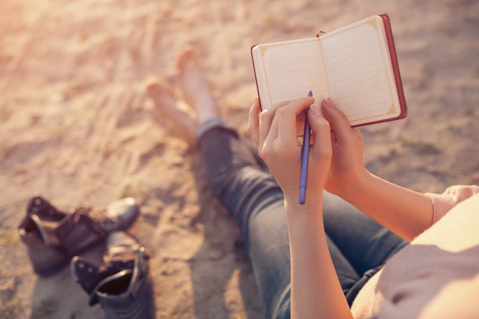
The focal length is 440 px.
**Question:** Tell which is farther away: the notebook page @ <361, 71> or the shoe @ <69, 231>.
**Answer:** the shoe

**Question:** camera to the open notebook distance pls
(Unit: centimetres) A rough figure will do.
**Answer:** 60cm

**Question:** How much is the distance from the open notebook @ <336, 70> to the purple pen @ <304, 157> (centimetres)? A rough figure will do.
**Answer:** 15cm

